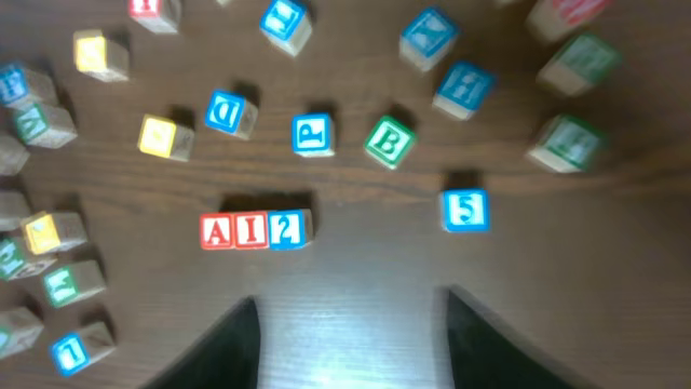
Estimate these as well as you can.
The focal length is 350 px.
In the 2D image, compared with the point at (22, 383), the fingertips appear higher.
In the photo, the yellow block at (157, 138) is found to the left of the gripper.
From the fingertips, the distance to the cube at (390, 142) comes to 195 mm.
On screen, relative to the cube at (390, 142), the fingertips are lower.
